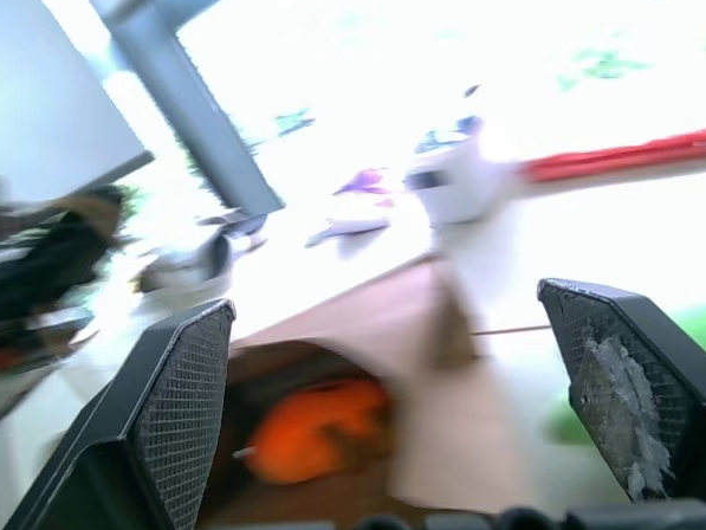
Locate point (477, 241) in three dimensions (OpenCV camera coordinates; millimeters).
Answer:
(115, -21, 435)

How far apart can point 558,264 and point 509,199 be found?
13.2 cm

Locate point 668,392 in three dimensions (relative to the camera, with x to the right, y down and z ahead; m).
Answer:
(0.043, 0.017, 0.063)

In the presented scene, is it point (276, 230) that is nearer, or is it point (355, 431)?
point (355, 431)

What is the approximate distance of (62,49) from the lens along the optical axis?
960mm

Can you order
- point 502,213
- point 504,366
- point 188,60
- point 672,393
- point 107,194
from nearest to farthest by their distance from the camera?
1. point 672,393
2. point 107,194
3. point 504,366
4. point 502,213
5. point 188,60

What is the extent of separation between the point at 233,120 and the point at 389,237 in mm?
666

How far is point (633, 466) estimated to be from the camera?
72 millimetres

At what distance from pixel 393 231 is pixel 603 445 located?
1.601 feet

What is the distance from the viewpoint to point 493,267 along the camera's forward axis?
38.7cm

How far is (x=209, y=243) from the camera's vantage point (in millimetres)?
736

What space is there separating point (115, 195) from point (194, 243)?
537 millimetres

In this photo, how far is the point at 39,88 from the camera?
0.98 metres

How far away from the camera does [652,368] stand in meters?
0.07

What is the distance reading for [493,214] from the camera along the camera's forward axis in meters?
0.46

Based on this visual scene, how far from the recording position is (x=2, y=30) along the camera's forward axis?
91.4 centimetres

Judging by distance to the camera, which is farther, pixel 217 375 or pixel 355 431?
pixel 355 431

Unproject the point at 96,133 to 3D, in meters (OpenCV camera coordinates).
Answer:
(-0.591, -0.304, 1.062)

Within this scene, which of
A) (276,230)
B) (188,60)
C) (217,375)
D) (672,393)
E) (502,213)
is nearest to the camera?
(672,393)

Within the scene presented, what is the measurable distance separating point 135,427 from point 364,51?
869 mm

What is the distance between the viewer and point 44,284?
20.9 cm

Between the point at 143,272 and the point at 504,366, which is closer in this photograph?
the point at 504,366

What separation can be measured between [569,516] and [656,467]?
0.077ft
